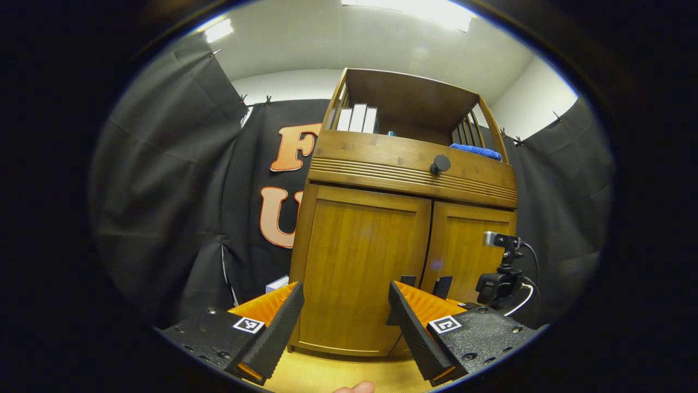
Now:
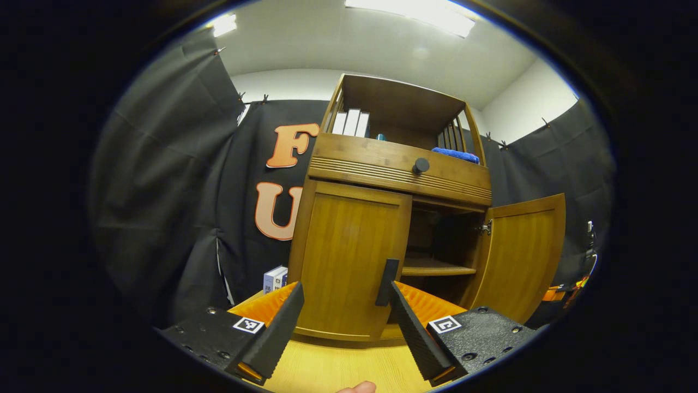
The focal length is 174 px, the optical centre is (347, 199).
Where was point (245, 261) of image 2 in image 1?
[252, 268]
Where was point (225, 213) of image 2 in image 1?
[230, 219]
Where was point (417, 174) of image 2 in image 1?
[436, 175]
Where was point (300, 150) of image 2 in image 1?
[305, 152]
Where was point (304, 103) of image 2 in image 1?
[308, 103]
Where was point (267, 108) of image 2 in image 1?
[270, 110]
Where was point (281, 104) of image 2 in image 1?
[285, 105]
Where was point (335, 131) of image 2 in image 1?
[339, 128]
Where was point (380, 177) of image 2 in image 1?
[393, 179]
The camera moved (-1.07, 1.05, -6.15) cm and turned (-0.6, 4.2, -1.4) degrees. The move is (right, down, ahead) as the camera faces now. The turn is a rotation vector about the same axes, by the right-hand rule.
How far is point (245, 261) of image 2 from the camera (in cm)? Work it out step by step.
In image 1: (252, 268)
Lens distortion: too large to triangulate
Estimated depth ~ 83.2 cm
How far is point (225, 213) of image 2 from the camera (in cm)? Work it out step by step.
In image 1: (230, 219)
Lens distortion: too large to triangulate
Estimated depth ~ 77.7 cm
